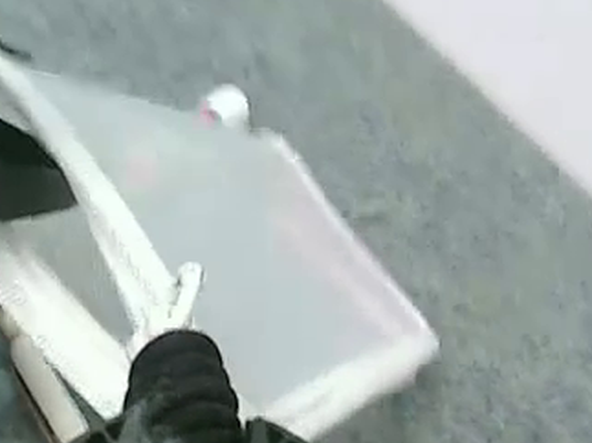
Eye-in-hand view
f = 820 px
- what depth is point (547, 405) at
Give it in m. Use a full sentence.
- Point (547, 405) sits 0.399 m from the camera.
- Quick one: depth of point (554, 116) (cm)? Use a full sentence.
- In camera coordinates, point (554, 116) has a depth of 54.5 cm.
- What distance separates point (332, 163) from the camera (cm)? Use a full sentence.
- The estimated depth of point (332, 163) from the camera is 45.5 cm.
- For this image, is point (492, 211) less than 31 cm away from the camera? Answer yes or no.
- no
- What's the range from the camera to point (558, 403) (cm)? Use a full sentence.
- From where the picture was taken, point (558, 403) is about 40.3 cm away.
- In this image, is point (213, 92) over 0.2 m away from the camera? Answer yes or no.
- yes
